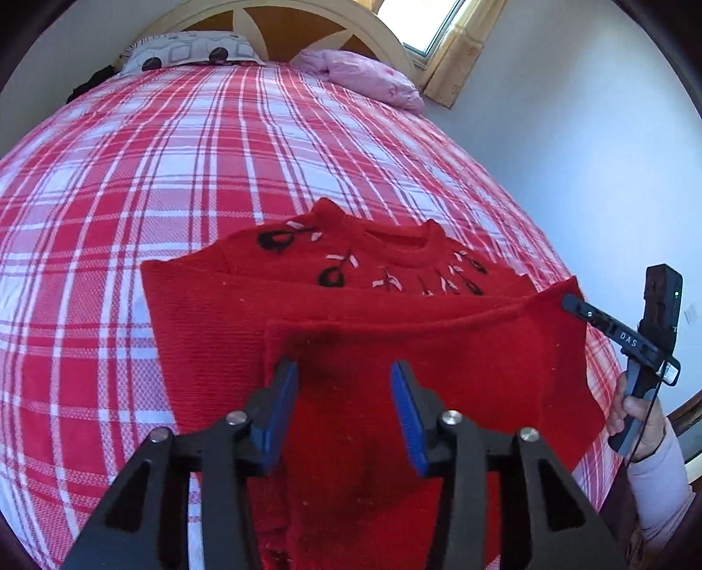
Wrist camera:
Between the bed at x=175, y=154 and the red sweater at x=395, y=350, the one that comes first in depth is the red sweater.
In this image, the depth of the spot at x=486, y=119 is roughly 155.0 cm.
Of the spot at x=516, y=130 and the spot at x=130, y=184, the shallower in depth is the spot at x=130, y=184.
